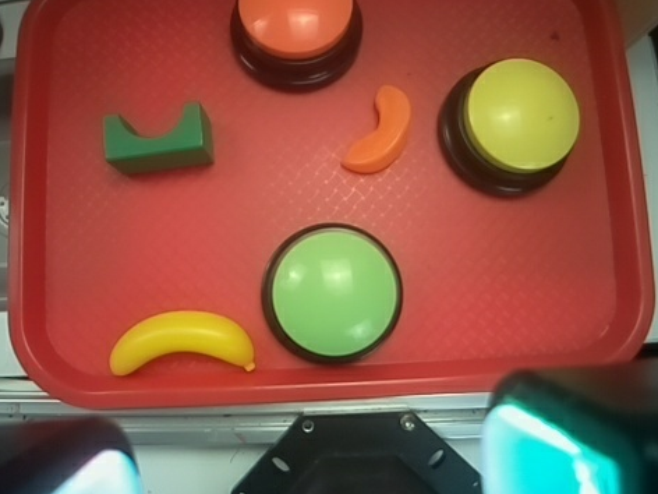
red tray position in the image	(549, 216)
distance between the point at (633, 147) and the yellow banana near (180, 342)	31cm
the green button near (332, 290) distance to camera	26cm
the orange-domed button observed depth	28cm
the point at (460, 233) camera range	30cm
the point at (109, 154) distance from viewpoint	27cm
